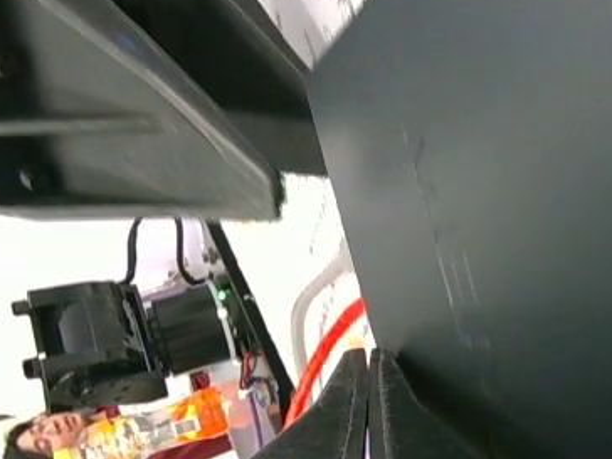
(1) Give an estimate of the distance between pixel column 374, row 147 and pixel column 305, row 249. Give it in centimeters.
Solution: 16.5 centimeters
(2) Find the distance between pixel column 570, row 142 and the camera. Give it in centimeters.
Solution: 7.3 centimeters
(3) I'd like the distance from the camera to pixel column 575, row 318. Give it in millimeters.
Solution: 79 millimeters
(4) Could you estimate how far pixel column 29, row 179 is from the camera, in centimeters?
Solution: 18.5 centimeters
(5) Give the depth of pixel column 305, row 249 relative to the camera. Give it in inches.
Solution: 11.5 inches
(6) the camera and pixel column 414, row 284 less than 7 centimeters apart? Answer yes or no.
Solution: no
